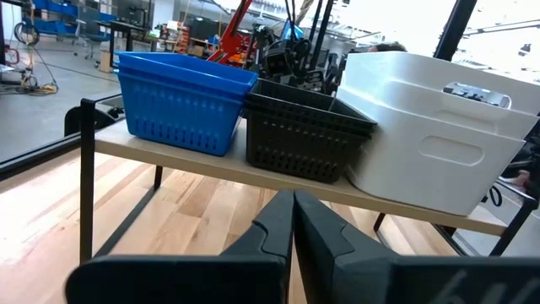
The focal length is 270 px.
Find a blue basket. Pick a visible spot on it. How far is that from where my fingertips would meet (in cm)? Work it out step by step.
Where the fingertips would meet: pixel (297, 202), depth ≈ 11.0 cm
Blue basket: pixel (184, 91), depth ≈ 22.1 cm
Forward = object depth - fingertip depth = 22.1 - 11.0 = 11.1 cm
Right of the fingertips ≈ -8.1 cm
Down from the fingertips ≈ -7.0 cm
Distance = √(forward² + right² + down²) = √(11.1² + (-8.1)² + (-7.0)²) = 15.4 cm
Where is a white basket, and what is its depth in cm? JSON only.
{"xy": [430, 164], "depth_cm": 23.9}
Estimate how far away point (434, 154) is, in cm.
23.5
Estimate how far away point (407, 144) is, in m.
0.23
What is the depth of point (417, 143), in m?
0.23
